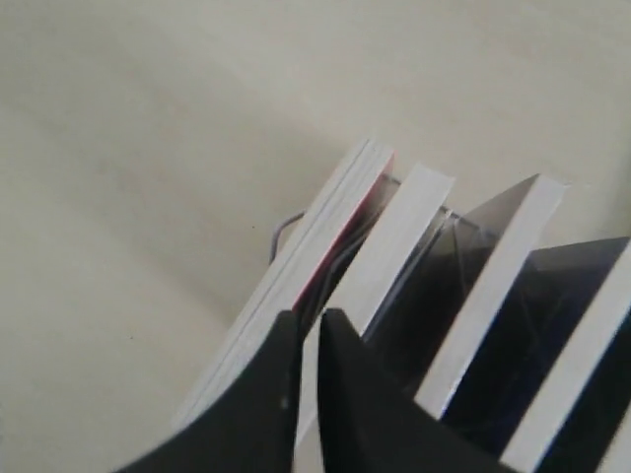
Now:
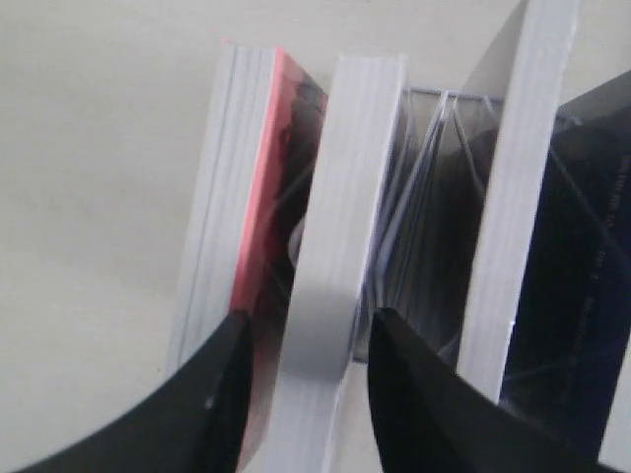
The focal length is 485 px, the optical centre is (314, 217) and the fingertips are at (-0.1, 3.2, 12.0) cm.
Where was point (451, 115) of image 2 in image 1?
[450, 228]
